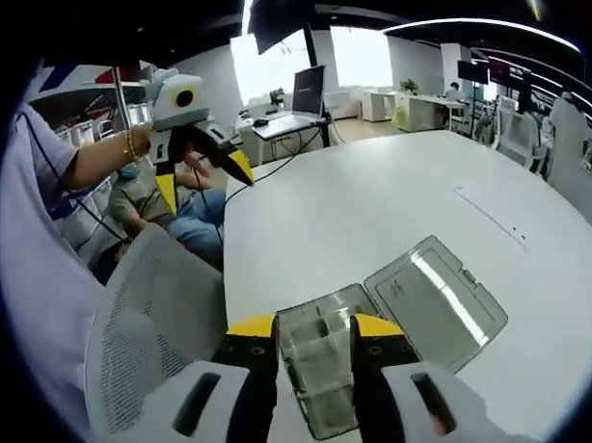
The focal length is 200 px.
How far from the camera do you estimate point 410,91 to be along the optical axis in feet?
10.177

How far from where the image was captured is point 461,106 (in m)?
2.306

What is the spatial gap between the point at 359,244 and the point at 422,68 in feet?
20.895

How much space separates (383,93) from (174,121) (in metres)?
4.663

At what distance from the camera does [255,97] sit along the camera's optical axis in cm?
238.1

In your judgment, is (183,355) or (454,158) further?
(454,158)

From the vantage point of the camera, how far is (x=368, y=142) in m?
0.782

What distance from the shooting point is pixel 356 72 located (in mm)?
3729

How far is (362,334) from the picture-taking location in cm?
8.2

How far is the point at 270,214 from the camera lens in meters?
0.478

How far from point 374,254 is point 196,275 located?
0.304m

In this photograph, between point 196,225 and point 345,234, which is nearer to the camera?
point 345,234

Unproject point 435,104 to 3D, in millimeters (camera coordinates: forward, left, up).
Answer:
(2856, -2749, 2394)

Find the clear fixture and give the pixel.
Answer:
[319,362]

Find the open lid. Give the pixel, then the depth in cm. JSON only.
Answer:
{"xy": [437, 301], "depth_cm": 17.6}

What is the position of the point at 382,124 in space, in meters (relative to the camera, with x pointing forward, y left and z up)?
(3.805, -1.861, 2.144)

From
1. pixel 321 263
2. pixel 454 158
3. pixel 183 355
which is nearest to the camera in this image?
pixel 183 355

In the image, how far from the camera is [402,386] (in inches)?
1.64

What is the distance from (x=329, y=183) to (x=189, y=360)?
508 millimetres
